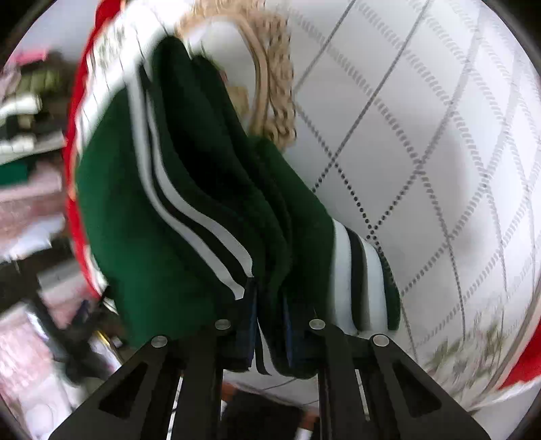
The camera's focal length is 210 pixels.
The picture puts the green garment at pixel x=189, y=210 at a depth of 10.7 cm.
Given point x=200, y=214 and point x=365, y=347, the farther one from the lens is point x=200, y=214.
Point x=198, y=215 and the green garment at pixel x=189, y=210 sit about 0.6 cm from each other.
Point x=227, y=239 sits 10.8 cm from the camera.
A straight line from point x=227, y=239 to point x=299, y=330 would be 6.0 cm long.
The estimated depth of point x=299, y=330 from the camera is 7.1 cm.
